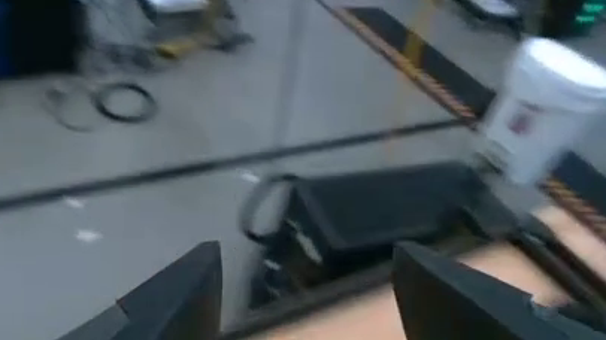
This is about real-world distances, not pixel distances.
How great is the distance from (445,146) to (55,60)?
213.4cm

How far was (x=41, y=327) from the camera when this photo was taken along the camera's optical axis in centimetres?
136.3

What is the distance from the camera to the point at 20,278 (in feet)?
4.80

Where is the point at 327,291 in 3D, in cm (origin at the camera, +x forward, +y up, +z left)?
(63.0, -15.9, -3.1)

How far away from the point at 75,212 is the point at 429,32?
10.962 feet

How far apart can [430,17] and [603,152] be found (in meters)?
1.93

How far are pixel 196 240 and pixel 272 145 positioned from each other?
0.76 meters

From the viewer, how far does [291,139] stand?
2484 millimetres

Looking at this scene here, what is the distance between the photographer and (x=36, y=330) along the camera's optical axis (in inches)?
53.23

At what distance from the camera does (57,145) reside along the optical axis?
1.97 meters

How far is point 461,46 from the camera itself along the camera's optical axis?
407.4 centimetres

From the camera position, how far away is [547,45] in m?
2.49

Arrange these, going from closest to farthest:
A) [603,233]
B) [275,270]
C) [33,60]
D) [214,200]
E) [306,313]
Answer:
[306,313] → [275,270] → [214,200] → [33,60] → [603,233]

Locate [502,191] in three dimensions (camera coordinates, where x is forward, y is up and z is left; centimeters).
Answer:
(260.2, -11.5, -103.0)

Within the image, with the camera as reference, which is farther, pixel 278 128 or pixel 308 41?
pixel 308 41

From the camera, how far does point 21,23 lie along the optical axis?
210.4cm

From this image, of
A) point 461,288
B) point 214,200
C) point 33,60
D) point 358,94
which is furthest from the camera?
point 358,94

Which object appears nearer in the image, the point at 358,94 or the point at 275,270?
the point at 275,270

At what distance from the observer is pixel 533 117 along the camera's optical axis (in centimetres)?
246.9

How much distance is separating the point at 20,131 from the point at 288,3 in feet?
8.14

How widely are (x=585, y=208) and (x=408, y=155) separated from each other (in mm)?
993

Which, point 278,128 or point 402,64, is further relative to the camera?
point 402,64

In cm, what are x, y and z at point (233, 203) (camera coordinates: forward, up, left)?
(200.4, -14.1, 29.4)
